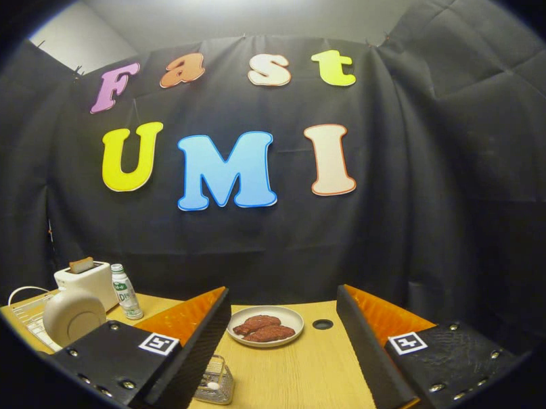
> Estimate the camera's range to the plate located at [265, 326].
Around 47.9 cm.
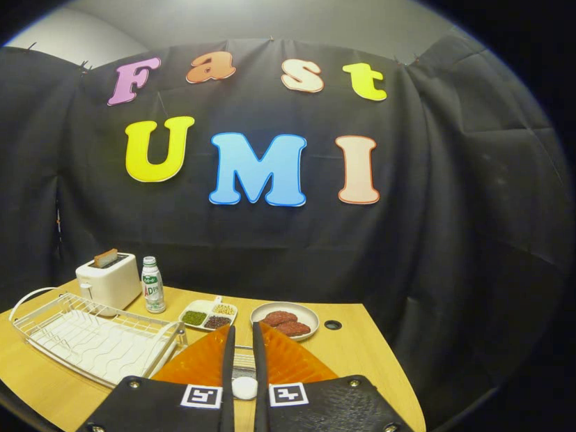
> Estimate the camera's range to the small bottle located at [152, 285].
Around 51.8 cm.
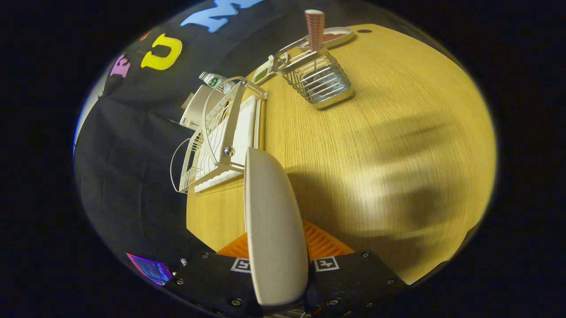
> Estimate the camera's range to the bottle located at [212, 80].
Around 36.2 cm.
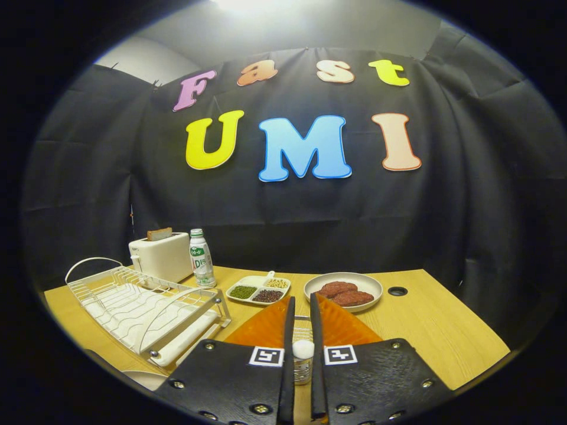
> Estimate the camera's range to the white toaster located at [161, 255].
Around 45.6 cm.
